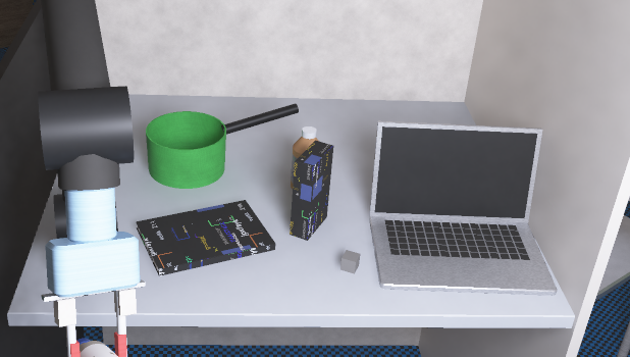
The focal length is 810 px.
What's the range from the camera to the book at 204,237? Roughly is fine. Don't use digits. Answer: Five feet.
Depth to the cube at 350,261, please. Roughly is fine. Don't use digits. Answer: Five feet.
What depth does the camera see the box at 311,190 at? Roughly is fine. Don't use digits. Answer: Five feet.
